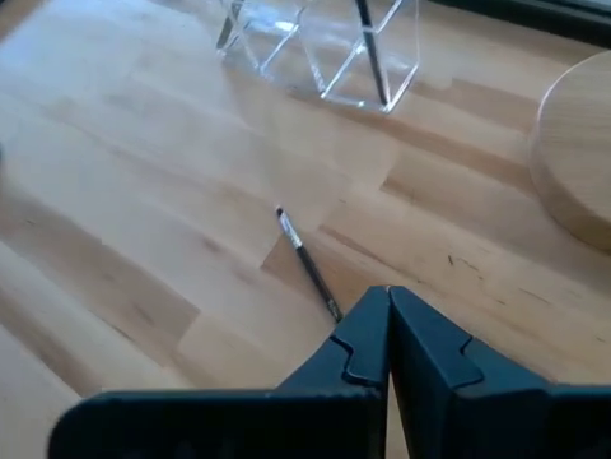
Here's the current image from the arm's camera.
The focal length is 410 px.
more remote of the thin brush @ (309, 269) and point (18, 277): point (18, 277)
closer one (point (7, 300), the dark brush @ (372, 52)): the dark brush @ (372, 52)
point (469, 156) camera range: 287 mm
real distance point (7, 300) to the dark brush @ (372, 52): 331 mm
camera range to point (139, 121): 386 mm
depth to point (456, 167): 286 mm
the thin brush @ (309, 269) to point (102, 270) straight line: 163 mm
